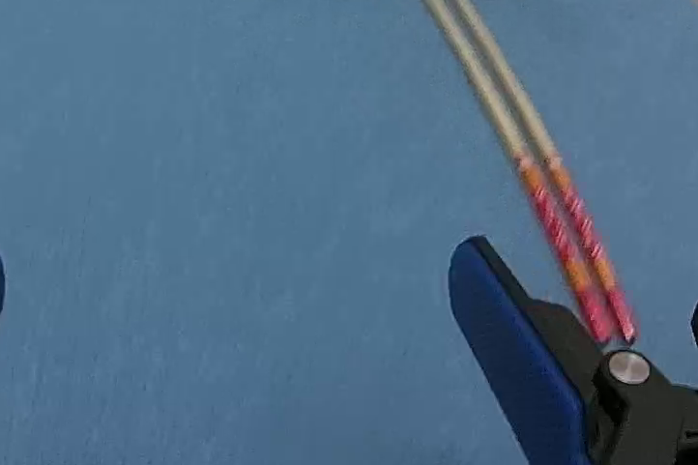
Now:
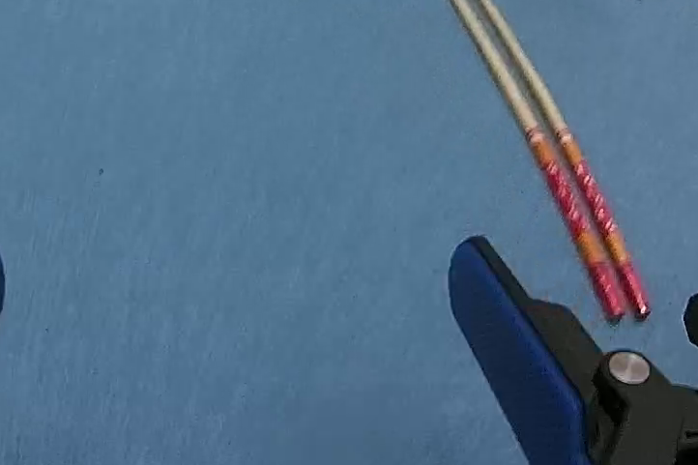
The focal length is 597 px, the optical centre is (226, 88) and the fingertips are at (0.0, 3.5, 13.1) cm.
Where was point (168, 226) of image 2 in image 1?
[162, 247]
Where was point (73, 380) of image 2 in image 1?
[70, 398]
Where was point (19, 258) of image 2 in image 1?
[16, 274]
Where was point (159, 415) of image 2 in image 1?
[153, 433]
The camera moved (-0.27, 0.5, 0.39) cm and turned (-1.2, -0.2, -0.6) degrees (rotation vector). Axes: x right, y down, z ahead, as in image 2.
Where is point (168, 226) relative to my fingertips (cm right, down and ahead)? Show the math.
In image 1: (162, 247)
Lens distortion: too large to triangulate
Depth ≈ 19.9 cm
Right of the camera = (x - centre x) × depth / focal length = (168 - 226) × 19.9 / 597 = -1.9 cm
Down from the camera = (y - centre y) × depth / focal length = (226 - 88) × 19.9 / 597 = 4.6 cm
From the fingertips = (right, down, depth) - fingertips = (-1.9, 4.6, 19.9) - (0.0, 3.5, 13.1) = (-1.9, 1.1, 6.8) cm
Between the fingers? no
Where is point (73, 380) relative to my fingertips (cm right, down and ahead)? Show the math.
In image 1: (70, 398)
Lens distortion: too large to triangulate
Depth ≈ 15.6 cm
Right of the camera ≈ -4.5 cm
Down from the camera ≈ 8.6 cm
From the fingertips = (right, down, depth) - fingertips = (-4.5, 8.6, 15.6) - (0.0, 3.5, 13.1) = (-4.5, 5.1, 2.5) cm
Between the fingers? no
